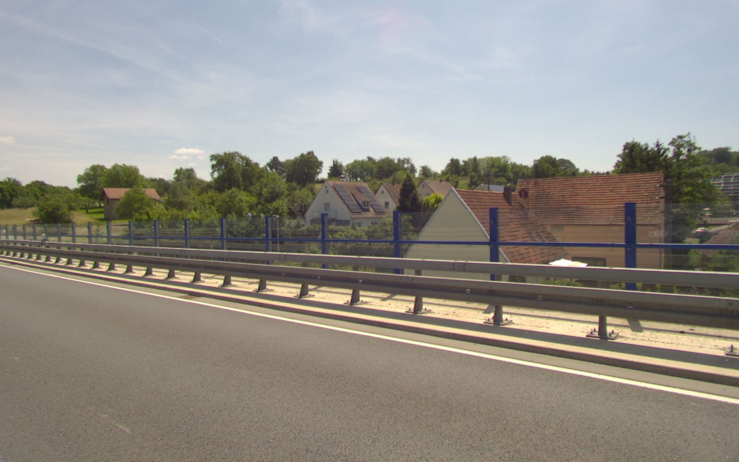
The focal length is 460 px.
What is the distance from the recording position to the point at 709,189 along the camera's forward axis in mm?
70775

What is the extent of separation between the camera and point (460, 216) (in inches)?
1340

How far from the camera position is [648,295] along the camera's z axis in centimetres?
519

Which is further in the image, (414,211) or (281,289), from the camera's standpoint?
(414,211)

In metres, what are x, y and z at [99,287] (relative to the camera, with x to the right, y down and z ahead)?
(-6.90, 1.41, 11.50)

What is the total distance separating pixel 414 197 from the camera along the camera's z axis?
66.7m

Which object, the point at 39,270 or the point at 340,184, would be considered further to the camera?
the point at 340,184

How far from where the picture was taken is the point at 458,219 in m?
34.1

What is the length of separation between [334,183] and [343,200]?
420 centimetres

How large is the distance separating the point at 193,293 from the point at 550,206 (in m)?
51.5

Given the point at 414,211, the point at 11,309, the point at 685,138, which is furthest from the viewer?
the point at 685,138

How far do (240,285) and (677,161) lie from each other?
262ft

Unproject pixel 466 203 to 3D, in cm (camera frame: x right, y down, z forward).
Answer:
(707, -199, 3434)

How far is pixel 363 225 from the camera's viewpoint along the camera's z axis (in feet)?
216

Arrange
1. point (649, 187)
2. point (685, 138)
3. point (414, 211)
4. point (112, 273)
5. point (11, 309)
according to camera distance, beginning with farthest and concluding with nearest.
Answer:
point (685, 138) > point (414, 211) > point (649, 187) > point (112, 273) > point (11, 309)

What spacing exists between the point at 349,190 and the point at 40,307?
198 ft

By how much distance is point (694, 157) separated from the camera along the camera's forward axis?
231ft

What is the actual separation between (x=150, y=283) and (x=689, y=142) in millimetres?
80554

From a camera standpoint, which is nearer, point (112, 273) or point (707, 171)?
point (112, 273)

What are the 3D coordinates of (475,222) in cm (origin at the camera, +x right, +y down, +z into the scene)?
(746, -62, 3330)

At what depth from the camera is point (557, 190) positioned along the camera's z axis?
184 feet

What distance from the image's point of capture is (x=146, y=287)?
11434mm

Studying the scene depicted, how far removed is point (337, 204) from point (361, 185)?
8.56m
